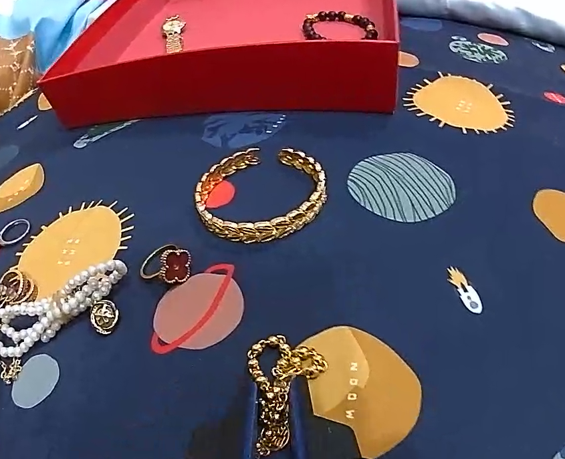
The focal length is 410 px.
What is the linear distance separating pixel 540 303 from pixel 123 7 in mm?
396

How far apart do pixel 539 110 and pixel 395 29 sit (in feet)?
0.38

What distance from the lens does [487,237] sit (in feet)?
0.52

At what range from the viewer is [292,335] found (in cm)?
13.8

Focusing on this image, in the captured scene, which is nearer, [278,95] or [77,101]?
[278,95]

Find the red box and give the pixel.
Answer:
(232, 76)

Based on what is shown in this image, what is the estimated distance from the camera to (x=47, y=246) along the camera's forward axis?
0.616ft

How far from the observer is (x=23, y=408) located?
126 mm

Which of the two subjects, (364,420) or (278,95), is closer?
(364,420)

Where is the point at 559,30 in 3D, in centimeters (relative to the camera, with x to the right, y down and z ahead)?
(27.8, -21.6, 31.8)

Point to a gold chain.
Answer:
[280, 377]

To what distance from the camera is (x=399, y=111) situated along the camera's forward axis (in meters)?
0.23

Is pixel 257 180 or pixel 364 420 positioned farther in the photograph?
pixel 257 180

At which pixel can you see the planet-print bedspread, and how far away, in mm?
(506, 256), 150 mm

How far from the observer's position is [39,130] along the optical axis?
29.4 cm

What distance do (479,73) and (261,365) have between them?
26.5cm

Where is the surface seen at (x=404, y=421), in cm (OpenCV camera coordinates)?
(3.8, 5.7, 11.1)

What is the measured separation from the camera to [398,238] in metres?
0.16

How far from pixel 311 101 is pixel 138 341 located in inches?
6.39

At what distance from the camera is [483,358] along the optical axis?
0.400 feet
